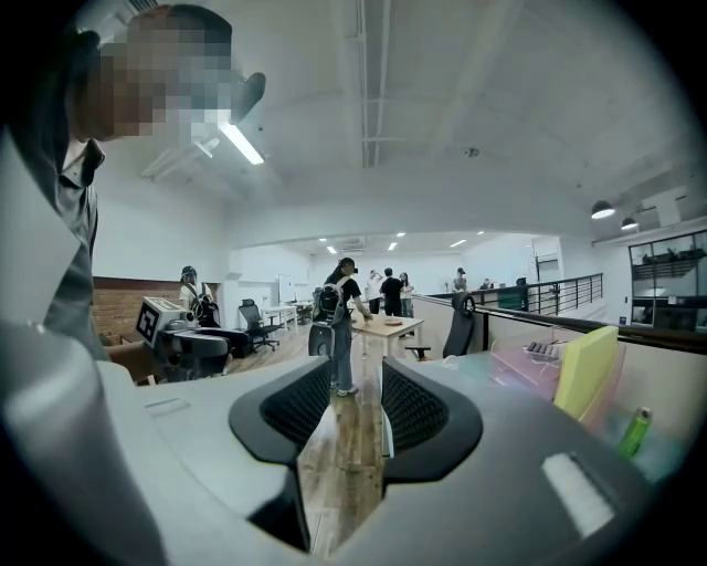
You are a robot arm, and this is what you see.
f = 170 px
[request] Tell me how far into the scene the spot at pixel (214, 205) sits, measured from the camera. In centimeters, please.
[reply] about 248.9 centimeters
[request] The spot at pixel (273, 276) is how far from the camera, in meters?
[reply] about 4.607 meters
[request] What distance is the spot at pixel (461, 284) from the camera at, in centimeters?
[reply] about 389.5 centimeters
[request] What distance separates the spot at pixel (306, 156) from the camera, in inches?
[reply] about 93.4 inches
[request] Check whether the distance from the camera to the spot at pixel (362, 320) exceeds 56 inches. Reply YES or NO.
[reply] YES
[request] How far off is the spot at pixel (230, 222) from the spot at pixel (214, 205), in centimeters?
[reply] about 50.6 centimeters
